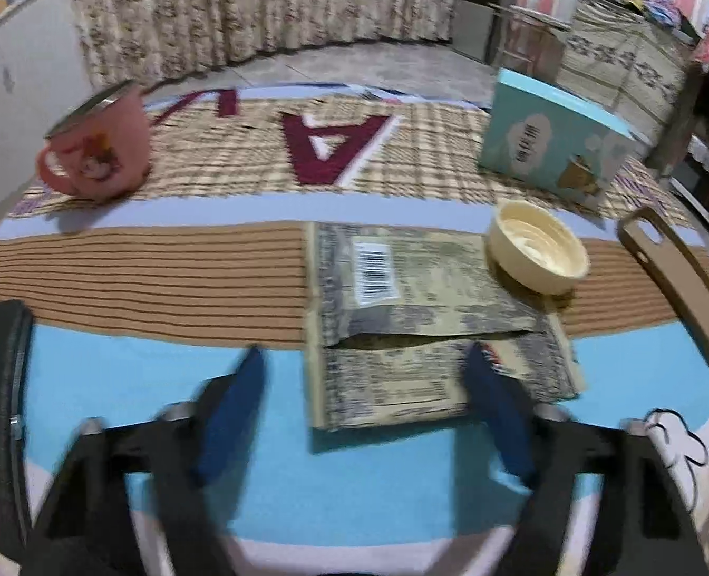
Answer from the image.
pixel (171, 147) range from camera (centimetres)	21.6
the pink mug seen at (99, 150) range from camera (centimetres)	14.2
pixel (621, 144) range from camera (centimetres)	14.9
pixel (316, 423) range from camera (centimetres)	10.2
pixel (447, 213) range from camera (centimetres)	18.1
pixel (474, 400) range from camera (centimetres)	10.2
